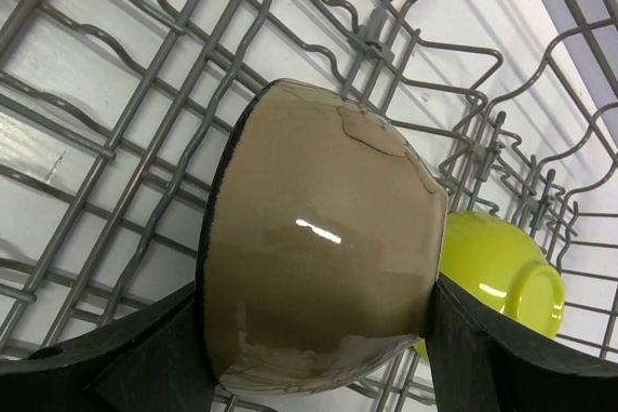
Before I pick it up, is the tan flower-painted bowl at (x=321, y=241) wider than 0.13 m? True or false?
False.
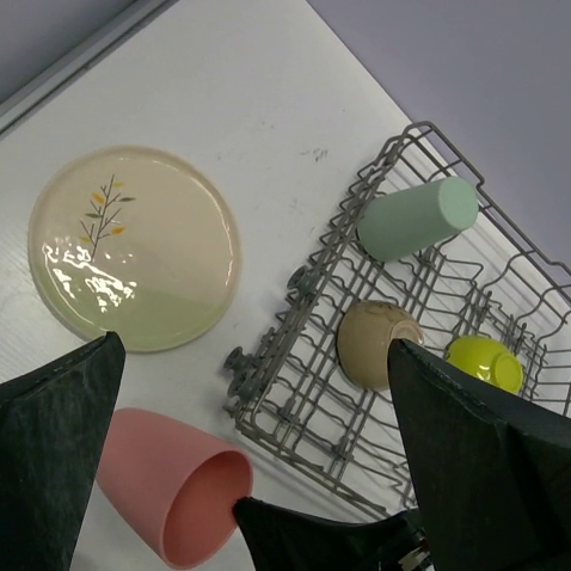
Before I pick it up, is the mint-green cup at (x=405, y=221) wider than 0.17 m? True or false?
False.
